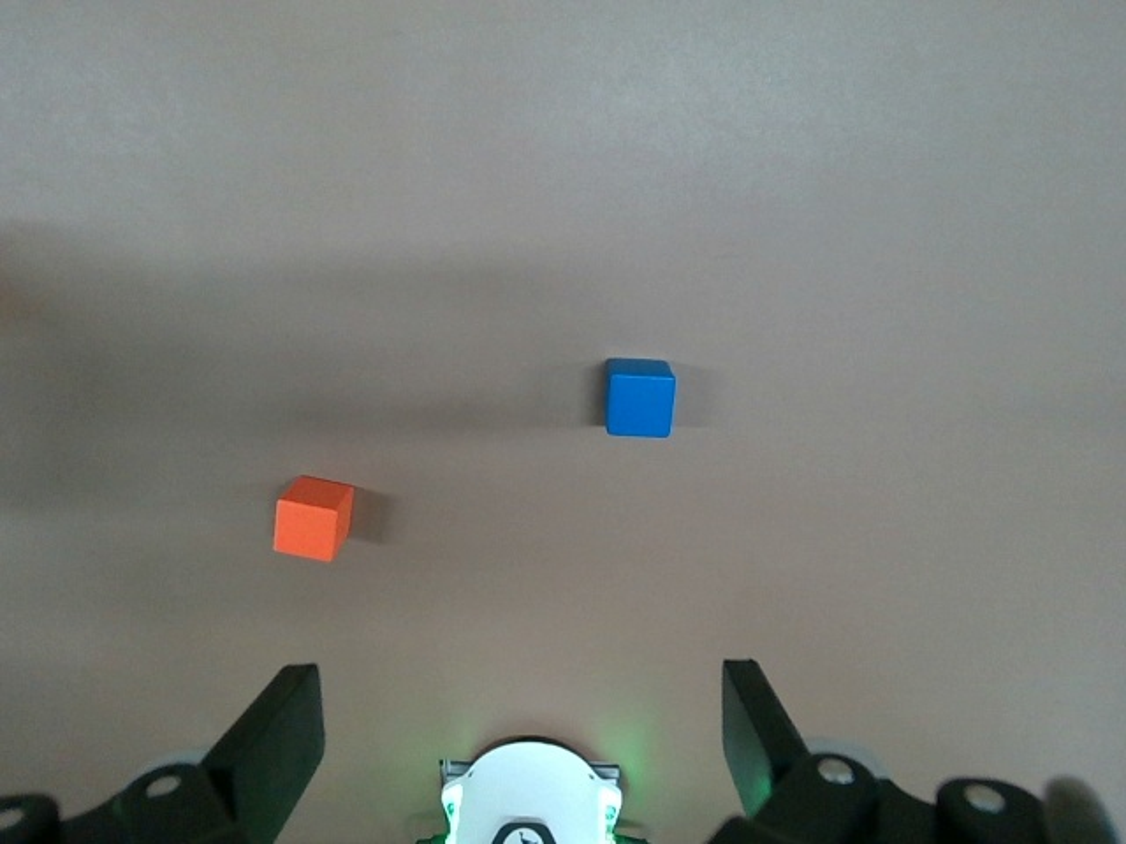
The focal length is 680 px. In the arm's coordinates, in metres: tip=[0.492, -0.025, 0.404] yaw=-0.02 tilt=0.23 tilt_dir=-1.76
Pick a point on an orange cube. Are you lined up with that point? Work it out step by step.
Orange cube: at (314, 509)
Where the gripper would land: (568, 329)
Error right in the picture ≈ -0.206 m
Error up in the picture ≈ -0.136 m
Picture right, in the arm's axes = (cos(yaw), sin(yaw)) = (cos(-0.02), sin(-0.02)) = (1.000, -0.020)
Picture up, in the arm's axes = (-sin(yaw), cos(yaw)) = (0.020, 1.000)
Move = error right × picture right + error up × picture up = -0.206 × (1.000, -0.020) + (-0.136) × (0.020, 1.000) = (-0.209, -0.132) m
Target = tip + move = (0.492, -0.025) + (-0.209, -0.132) = (0.283, -0.157) m
Length of the move = √((-0.209)² + (-0.132)²) = 0.247 m
Lined up (within 0.02 m)? 0.247 ≥ 0.02, so no
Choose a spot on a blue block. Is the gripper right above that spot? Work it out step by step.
Blue block: at (639, 385)
Where the gripper would land: (568, 329)
Error right in the picture ≈ 0.055 m
Error up in the picture ≈ -0.033 m
Picture right, in the arm's axes = (cos(yaw), sin(yaw)) = (cos(-0.02), sin(-0.02)) = (1.000, -0.020)
Picture up, in the arm's axes = (-sin(yaw), cos(yaw)) = (0.020, 1.000)
Move = error right × picture right + error up × picture up = 0.055 × (1.000, -0.020) + (-0.033) × (0.020, 1.000) = (0.054, -0.034) m
Target = tip + move = (0.492, -0.025) + (0.054, -0.034) = (0.546, -0.059) m
Length of the move = √(0.054² + (-0.034)²) = 0.064 m
Lined up (within 0.02 m)? 0.064 ≥ 0.02, so no
